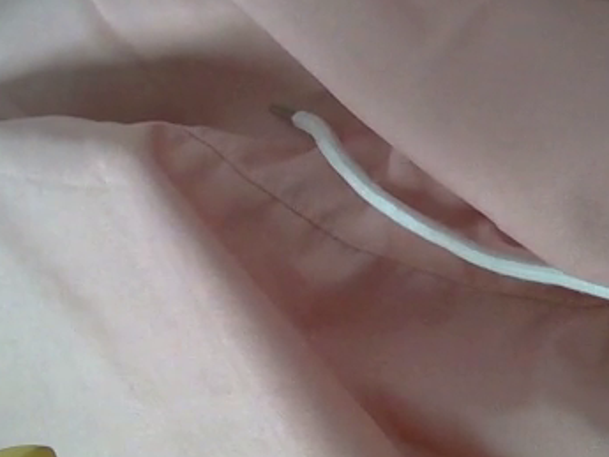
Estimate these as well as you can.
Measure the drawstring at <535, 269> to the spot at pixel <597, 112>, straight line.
around 0.037 meters
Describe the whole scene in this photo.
The view is filled with folded pale pink fabric, with a thin seam line running across part of it. A white cord with a darker tip lies over the folds and runs off the right edge. A small bit of something yellow shows in the bottom left corner.
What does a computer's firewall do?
It monitors network traffic and blocks connections that its rules don't allow.
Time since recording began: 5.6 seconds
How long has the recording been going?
5.6 seconds
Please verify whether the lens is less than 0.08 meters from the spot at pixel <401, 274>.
no
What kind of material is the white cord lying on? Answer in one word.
Fabric
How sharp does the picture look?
It looks rather soft and slightly blurry, without much fine detail.
